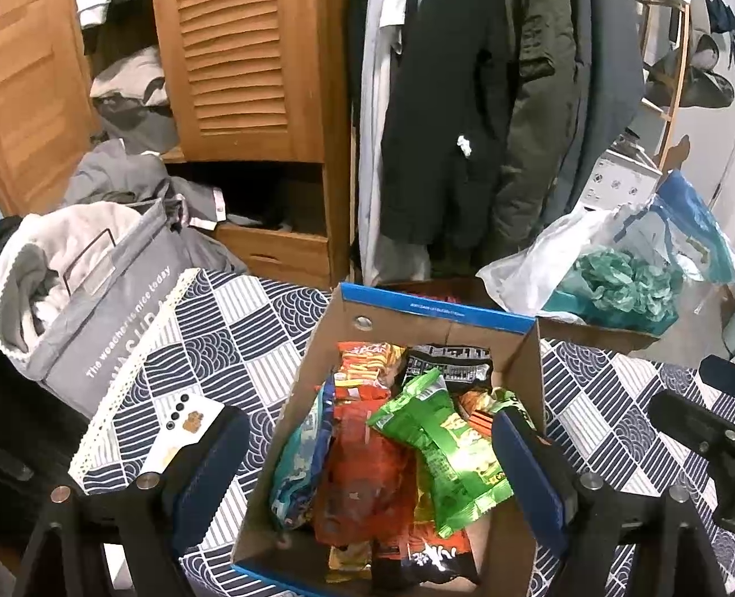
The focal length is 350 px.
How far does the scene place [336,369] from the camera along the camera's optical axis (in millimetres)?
411

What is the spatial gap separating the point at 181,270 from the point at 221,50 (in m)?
0.450

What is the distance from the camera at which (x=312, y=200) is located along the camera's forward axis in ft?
2.964

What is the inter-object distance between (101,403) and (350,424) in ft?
1.198

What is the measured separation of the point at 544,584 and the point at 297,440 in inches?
11.76

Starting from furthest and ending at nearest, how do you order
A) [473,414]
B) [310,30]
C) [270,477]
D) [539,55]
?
1. [310,30]
2. [539,55]
3. [473,414]
4. [270,477]

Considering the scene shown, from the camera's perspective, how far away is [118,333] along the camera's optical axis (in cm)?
41.0

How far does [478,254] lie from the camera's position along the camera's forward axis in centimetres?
65.5

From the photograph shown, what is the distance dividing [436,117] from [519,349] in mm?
378

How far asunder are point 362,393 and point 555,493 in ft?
0.896

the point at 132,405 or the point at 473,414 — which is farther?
the point at 132,405

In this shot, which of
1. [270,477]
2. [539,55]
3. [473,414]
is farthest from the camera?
[539,55]

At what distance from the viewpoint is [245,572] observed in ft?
0.579

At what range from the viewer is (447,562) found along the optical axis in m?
0.223

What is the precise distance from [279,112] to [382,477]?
2.129 feet

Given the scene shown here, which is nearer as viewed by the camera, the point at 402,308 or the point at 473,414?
the point at 473,414

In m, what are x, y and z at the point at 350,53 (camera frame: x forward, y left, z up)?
(0.569, 0.034, 0.496)

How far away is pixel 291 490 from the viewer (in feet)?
0.727

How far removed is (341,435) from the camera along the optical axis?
277mm

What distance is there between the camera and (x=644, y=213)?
45.2cm

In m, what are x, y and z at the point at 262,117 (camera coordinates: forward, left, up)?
(0.616, 0.214, 0.373)

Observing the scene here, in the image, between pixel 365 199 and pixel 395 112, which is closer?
pixel 395 112

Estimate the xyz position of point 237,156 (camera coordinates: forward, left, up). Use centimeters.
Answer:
(69.5, 29.4, 32.4)
